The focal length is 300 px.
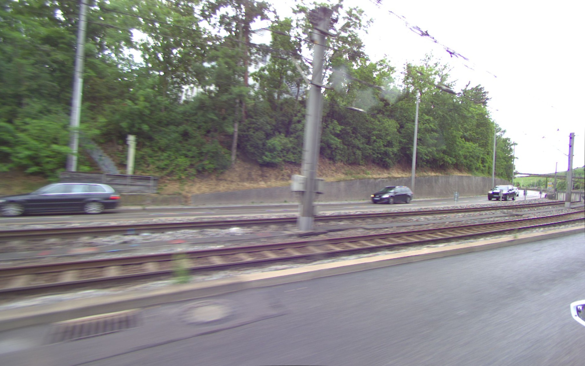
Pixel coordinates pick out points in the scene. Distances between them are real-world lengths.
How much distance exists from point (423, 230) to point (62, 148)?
57.0 feet

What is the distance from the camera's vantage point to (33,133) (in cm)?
1537

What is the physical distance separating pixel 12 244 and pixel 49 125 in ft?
41.0

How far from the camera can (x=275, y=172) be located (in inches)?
934

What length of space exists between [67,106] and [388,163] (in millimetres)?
28840

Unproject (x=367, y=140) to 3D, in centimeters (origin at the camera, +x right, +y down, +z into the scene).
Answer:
(783, -460, 3224)

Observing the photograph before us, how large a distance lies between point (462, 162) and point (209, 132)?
42.0 meters

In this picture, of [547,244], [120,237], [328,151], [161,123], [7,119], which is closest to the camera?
[120,237]

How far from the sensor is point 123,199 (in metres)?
14.0

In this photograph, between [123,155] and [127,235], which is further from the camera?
[123,155]

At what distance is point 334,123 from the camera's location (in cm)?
2684

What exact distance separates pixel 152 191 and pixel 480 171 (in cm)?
5493

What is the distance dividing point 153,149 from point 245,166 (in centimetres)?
637

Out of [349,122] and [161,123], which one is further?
[349,122]

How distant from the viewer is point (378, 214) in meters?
13.4

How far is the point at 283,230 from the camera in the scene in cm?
918

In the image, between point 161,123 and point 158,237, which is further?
point 161,123

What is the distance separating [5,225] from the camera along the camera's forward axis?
850 centimetres

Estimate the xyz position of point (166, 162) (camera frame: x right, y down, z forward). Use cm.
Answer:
(-838, -142, 1957)

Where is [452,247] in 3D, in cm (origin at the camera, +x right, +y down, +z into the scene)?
(367, 139, 698)

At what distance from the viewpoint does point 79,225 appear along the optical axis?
8.88 metres

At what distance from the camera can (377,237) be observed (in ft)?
30.8

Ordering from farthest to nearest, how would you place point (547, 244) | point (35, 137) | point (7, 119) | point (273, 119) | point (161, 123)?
1. point (273, 119)
2. point (161, 123)
3. point (7, 119)
4. point (35, 137)
5. point (547, 244)
